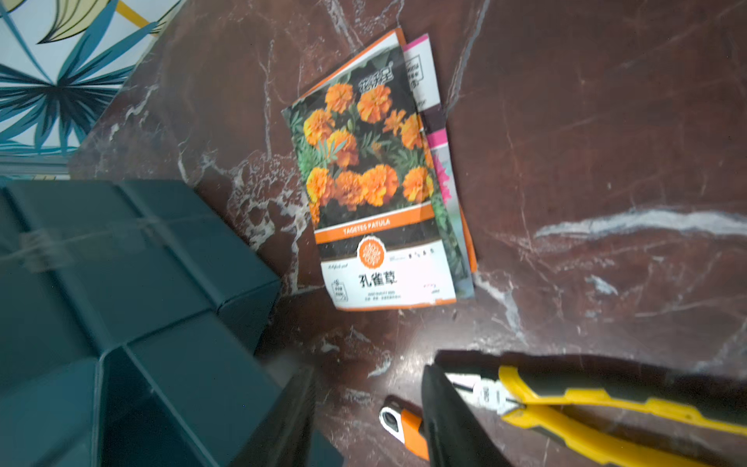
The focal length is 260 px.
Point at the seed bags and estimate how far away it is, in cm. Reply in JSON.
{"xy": [375, 182], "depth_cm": 20.3}
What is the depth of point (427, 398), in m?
0.094
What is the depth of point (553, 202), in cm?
16.4
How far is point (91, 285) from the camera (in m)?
0.190
